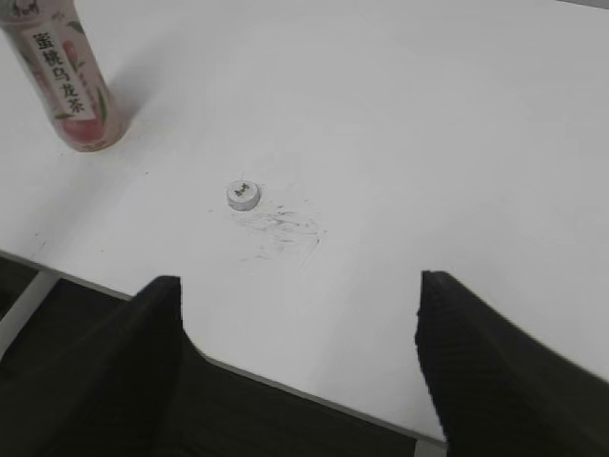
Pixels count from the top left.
How much space is there between your fingertips and the bottle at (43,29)? Round it.
about 14 inches
